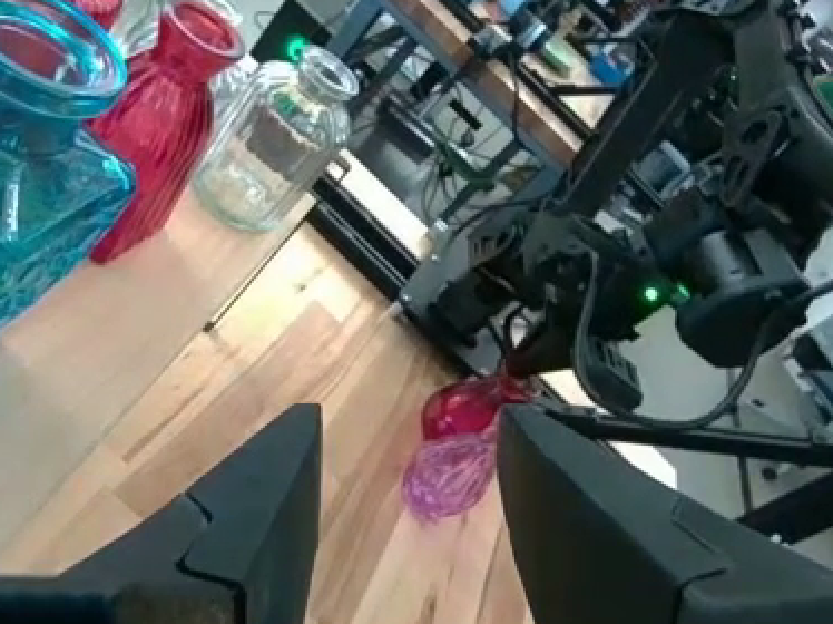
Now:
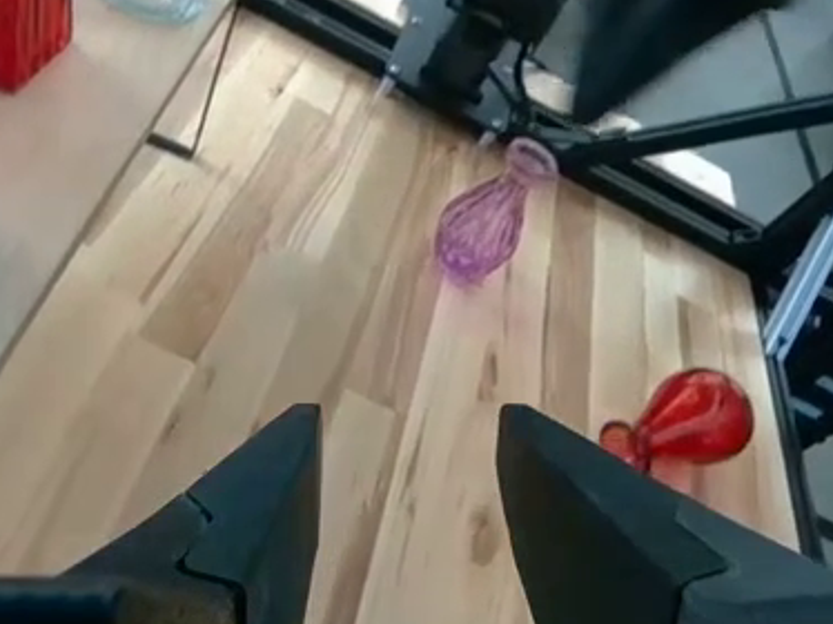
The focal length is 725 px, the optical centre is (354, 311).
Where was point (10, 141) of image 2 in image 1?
[90, 310]
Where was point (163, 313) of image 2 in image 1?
[144, 475]
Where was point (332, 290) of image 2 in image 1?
hidden
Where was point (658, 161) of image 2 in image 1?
[615, 442]
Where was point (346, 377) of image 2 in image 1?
hidden
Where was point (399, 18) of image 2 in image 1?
[420, 251]
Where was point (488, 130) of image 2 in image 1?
[475, 375]
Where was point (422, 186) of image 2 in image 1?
[405, 411]
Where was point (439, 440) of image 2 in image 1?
out of view
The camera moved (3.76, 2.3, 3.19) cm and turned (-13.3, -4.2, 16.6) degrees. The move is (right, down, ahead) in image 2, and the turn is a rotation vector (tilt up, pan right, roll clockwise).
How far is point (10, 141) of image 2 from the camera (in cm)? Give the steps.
Same point in image 1: (90, 310)
Lens distortion: small
Without the rotation = (90, 310) rotated by (13.3, 4.2, -16.6) degrees = (131, 211)
Disparity in x = 131 - 10 = 121 px
Pixels from centre = 131 - 354 = -223 px
Depth = (focal length × move right - pixels from centre × move ahead) / disparity = (725 × 3.76 - (-223) × 3.19) / 121 = (2726 - (-711.37)) / 121 = 3437.37 / 121 = 28.4 cm
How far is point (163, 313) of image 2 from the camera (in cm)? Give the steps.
Same point in image 1: (144, 475)
Lens distortion: small
Without the rotation = (144, 475) rotated by (13.3, 4.2, -16.6) degrees = (235, 348)
Disparity in x = 235 - 163 = 72 px
Pixels from centre = 235 - 354 = -119 px
Depth = (focal length × move right - pixels from centre × move ahead) / disparity = (725 × 3.76 - (-119) × 3.19) / 72 = (2726 - (-379.61)) / 72 = 3105.61 / 72 = 43.1 cm
